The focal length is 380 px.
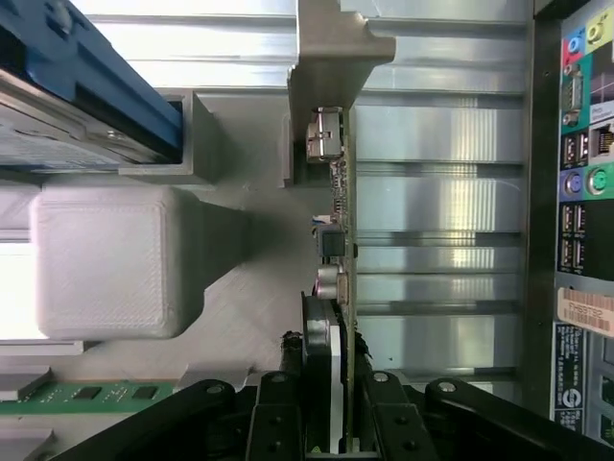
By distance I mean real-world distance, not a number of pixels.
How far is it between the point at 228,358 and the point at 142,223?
0.159 metres

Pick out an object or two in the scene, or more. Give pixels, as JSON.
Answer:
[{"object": "gpu", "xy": [337, 221]}]

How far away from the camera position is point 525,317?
0.670ft

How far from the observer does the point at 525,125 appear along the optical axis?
204 mm

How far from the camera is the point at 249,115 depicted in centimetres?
20.6

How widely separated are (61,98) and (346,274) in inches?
3.64

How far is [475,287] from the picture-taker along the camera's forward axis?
215 millimetres

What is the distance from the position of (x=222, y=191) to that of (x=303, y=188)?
1.74 inches

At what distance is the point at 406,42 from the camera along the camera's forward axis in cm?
21.1

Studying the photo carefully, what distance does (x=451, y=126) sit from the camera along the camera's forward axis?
0.696 ft

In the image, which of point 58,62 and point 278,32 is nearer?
point 58,62

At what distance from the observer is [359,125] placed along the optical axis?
212 mm

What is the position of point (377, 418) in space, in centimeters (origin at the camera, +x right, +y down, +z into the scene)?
(1.6, 4.1, 8.5)

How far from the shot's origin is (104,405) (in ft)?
0.604

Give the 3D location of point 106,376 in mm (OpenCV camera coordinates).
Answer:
(-110, 78, 206)

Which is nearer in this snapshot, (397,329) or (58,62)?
(58,62)

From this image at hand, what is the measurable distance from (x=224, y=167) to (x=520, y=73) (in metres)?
0.174

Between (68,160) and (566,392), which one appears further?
(566,392)
